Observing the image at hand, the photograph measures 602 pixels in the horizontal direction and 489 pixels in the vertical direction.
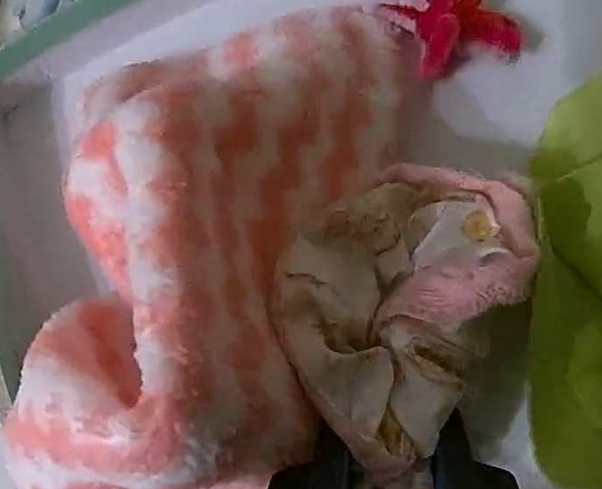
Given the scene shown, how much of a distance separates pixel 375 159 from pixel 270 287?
5.5 centimetres

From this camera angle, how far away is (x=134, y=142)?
0.096m

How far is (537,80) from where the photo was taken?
0.559 feet

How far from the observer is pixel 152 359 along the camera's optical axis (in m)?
0.080

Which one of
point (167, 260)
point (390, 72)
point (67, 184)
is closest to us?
point (167, 260)

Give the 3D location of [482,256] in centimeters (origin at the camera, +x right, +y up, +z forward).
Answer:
(4.0, -0.2, 11.4)

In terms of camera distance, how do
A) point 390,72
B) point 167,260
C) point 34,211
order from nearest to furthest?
1. point 167,260
2. point 390,72
3. point 34,211

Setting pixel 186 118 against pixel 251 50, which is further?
pixel 251 50

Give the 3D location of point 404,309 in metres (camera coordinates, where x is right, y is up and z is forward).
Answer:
(0.022, -0.014, 0.112)

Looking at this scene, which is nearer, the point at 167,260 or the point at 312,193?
the point at 167,260

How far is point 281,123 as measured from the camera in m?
0.127

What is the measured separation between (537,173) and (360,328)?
87mm

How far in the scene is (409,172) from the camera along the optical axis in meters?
0.135

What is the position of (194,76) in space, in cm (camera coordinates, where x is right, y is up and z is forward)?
(-3.4, 5.2, 16.1)

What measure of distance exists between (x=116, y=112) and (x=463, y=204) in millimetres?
80

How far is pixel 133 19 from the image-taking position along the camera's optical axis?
0.185 metres

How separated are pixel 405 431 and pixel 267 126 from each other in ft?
0.242

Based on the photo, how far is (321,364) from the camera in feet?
0.339

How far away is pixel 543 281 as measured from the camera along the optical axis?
0.417ft

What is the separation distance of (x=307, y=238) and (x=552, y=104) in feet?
0.353

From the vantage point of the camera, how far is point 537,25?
0.177 m

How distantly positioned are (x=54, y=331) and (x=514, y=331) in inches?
4.85
